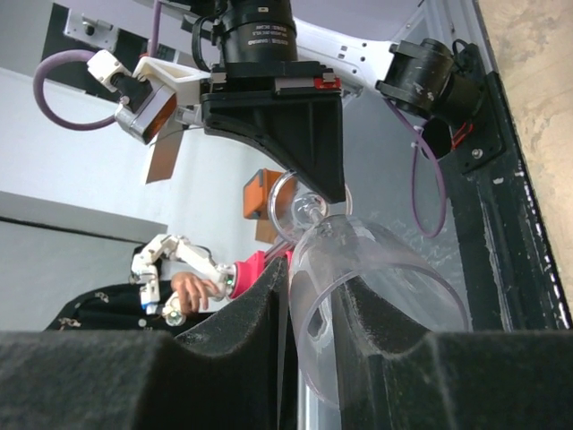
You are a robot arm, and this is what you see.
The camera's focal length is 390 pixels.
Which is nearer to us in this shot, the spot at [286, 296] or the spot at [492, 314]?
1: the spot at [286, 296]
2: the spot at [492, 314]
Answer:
1
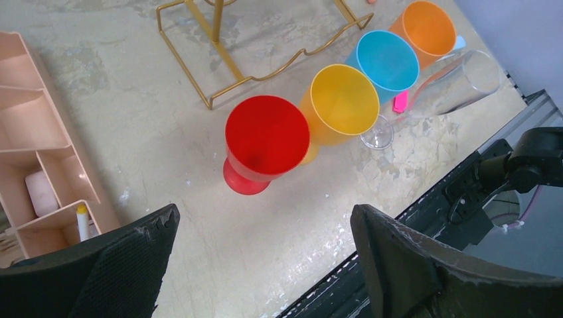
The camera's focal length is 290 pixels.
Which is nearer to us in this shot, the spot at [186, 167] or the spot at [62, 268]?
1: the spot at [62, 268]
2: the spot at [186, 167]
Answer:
1
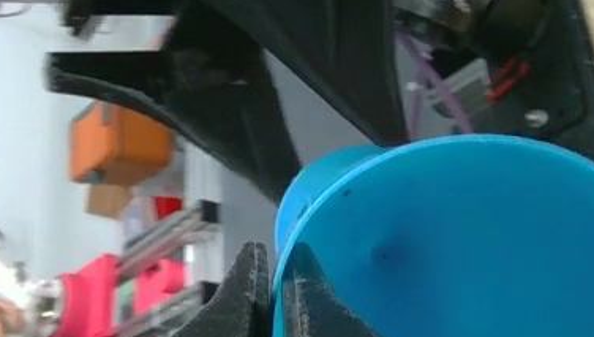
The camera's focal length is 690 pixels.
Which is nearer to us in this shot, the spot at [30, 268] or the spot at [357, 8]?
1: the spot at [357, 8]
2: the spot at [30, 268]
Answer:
1
